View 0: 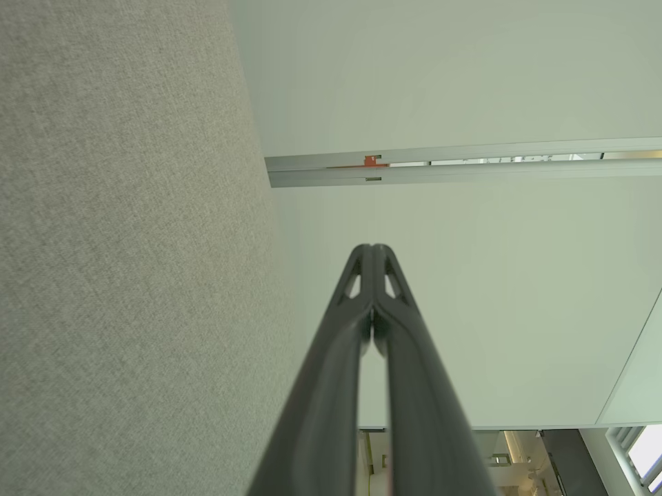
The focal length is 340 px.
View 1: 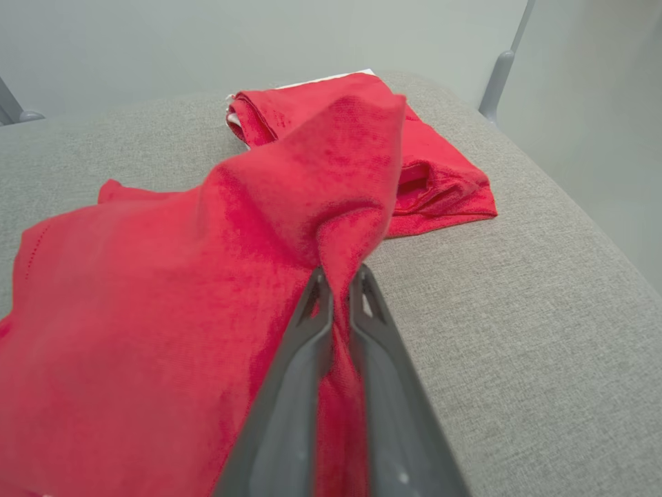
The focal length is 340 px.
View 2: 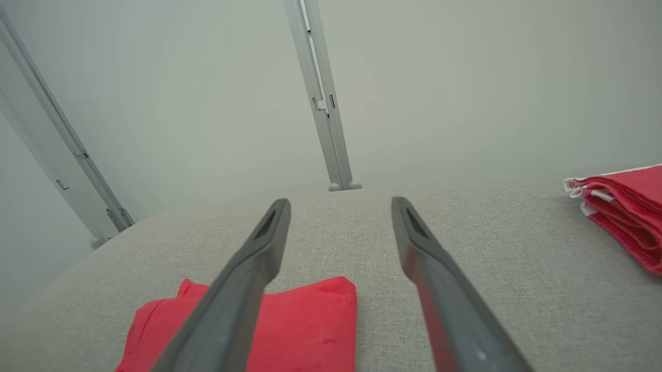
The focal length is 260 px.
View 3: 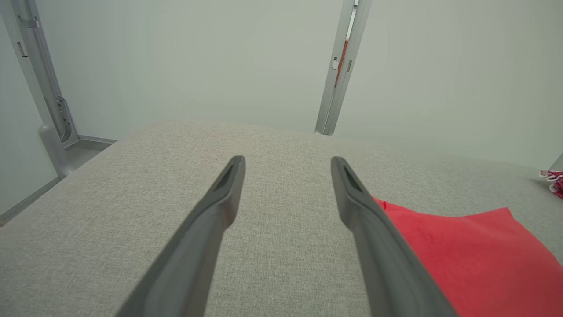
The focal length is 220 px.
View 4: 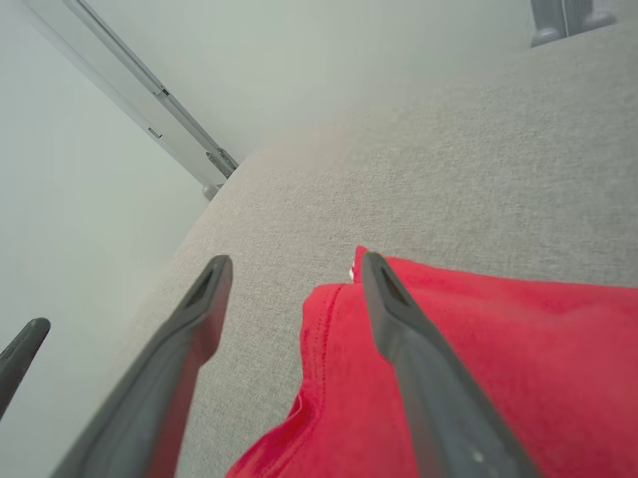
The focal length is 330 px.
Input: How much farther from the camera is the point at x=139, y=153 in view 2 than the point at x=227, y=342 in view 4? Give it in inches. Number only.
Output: 26.3
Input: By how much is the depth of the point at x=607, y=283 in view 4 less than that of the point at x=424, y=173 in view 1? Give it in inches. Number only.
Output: 3.3
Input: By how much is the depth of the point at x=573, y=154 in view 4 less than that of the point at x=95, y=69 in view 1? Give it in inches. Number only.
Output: 13.9
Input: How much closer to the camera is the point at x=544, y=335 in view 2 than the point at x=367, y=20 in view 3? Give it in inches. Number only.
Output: 17.1
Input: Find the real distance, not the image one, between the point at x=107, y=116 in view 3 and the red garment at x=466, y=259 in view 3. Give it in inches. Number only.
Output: 43.7
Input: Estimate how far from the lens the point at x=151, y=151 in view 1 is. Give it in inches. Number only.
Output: 10.5
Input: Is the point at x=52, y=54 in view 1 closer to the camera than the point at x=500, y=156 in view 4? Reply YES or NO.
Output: NO
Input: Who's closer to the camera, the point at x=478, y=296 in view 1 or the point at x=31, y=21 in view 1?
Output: point at x=478, y=296 in view 1
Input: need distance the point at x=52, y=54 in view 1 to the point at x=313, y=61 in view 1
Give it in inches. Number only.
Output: 16.9
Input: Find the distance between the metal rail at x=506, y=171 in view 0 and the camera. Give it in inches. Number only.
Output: 24.9
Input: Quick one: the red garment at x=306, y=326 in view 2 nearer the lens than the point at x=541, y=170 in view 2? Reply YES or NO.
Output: YES
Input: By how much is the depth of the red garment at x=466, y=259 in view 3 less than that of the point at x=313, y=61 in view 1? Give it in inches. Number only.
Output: 17.5
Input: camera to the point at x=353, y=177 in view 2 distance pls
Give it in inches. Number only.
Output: 31.3
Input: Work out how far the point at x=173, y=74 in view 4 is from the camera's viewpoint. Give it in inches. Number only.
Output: 38.4
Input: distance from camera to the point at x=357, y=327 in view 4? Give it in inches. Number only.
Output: 6.7
